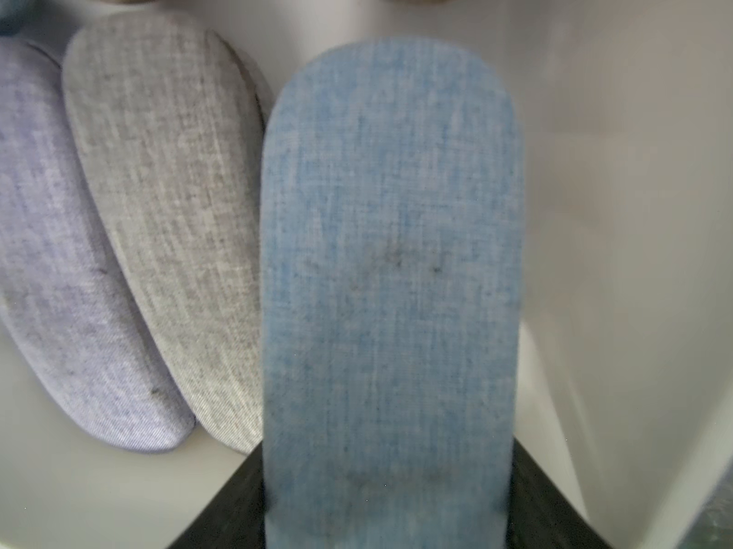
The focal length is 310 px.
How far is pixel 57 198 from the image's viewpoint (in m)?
0.099

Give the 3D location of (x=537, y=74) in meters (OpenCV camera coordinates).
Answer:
(0.050, -0.055, 0.087)

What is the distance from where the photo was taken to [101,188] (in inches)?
3.82

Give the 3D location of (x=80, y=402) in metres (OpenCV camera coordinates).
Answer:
(-0.118, 0.050, 0.136)

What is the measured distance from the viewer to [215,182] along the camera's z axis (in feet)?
0.274

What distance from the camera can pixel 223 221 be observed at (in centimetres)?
8.7

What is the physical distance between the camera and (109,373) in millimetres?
123

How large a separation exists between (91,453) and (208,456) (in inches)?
2.01

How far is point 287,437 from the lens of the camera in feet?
0.226

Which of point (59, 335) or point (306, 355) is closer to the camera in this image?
point (306, 355)

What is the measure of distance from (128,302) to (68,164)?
4.3cm

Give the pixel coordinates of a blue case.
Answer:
(391, 266)

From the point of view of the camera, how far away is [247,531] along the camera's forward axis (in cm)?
7.0

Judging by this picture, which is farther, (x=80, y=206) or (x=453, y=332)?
(x=80, y=206)

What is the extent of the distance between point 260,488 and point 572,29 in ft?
0.454

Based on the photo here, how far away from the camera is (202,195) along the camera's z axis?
0.280 feet

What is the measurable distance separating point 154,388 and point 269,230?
10.1cm

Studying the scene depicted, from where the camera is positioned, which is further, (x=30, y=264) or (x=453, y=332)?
(x=30, y=264)
